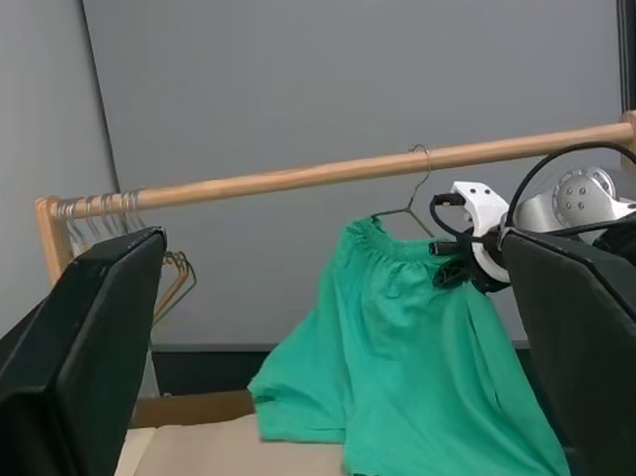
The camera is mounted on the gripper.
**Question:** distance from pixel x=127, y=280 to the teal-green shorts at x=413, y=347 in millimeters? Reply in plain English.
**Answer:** Estimated: 580 millimeters.

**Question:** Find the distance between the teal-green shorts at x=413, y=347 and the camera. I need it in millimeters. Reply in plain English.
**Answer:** Approximately 626 millimeters.

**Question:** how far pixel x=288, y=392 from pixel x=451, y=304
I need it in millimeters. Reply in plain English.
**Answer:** Looks like 242 millimeters.

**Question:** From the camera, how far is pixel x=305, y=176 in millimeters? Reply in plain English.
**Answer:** 597 millimeters.

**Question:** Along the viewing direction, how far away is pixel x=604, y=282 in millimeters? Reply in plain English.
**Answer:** The depth is 77 millimeters.

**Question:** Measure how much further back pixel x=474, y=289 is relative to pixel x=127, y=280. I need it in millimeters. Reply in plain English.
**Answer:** About 476 millimeters.

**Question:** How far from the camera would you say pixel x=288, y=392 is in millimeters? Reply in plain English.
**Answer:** The camera is 667 millimeters from pixel x=288, y=392.

